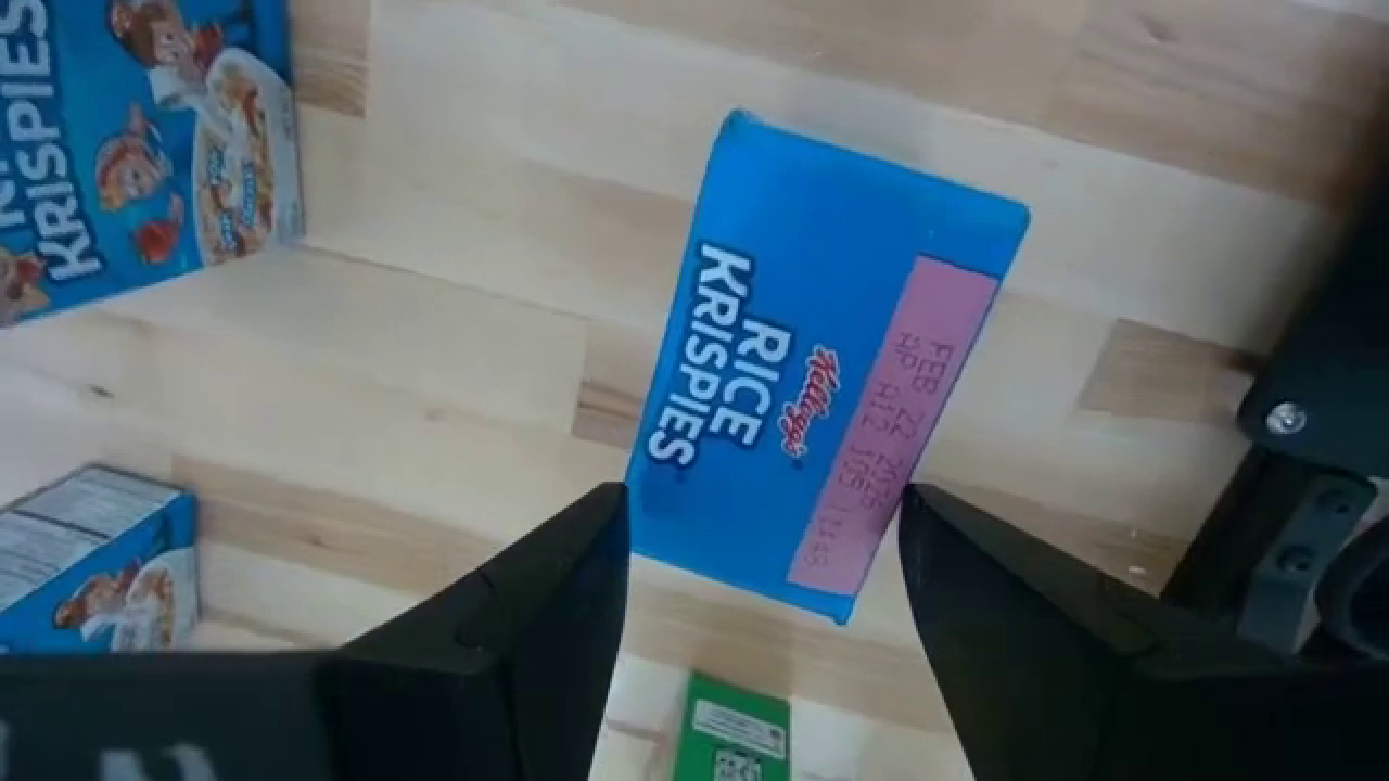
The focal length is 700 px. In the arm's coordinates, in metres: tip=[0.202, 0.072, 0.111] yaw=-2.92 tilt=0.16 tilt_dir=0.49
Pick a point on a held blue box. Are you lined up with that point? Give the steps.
Held blue box: at (825, 413)
Spot straight below the gripper: (771, 513)
Error right in the image: about 0.007 m
Error up in the image: about 0.017 m
Image right, in the arm's axes = (cos(yaw), sin(yaw)) = (cos(-2.92), sin(-2.92)) = (-0.976, -0.220)
Image up, in the arm's axes = (-sin(yaw), cos(yaw)) = (0.220, -0.976)
Move = error right * image right + error up * image up = 0.007 * (-0.976, -0.220) + 0.017 * (0.220, -0.976) = (-0.003, -0.018) m
New position = tip + move = (0.202, 0.072) + (-0.003, -0.018) = (0.199, 0.054) m
Length of the move = sqrt((-0.003)^2 + (-0.018)^2) = 0.018 m
Lined up (within 0.02 m)? 0.018 < 0.02, so yes
